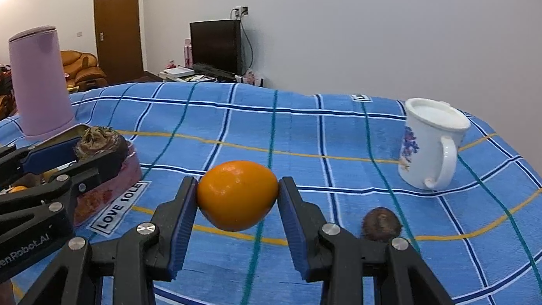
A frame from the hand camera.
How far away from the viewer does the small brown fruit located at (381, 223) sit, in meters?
0.17 meters.
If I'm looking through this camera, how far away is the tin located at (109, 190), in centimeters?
23 centimeters.
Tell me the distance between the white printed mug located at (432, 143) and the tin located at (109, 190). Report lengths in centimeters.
37 centimeters.
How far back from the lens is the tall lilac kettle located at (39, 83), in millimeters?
348 millimeters.
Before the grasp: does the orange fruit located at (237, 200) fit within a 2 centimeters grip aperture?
No.
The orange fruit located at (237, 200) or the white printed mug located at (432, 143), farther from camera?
The white printed mug.
